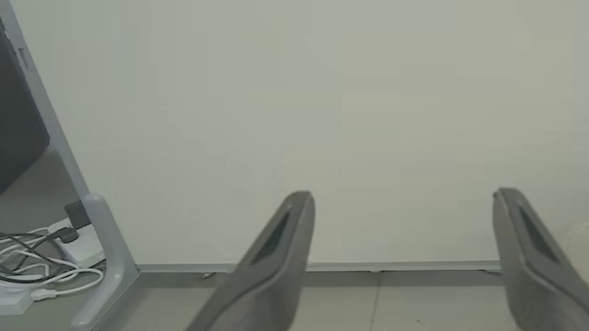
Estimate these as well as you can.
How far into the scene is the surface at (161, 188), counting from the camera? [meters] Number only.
0.857
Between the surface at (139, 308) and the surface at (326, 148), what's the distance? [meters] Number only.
0.531
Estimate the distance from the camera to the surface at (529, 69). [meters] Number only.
0.584
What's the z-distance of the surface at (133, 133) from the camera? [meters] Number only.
0.811
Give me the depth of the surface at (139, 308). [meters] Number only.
0.972
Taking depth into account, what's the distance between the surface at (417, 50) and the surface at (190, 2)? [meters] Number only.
0.328
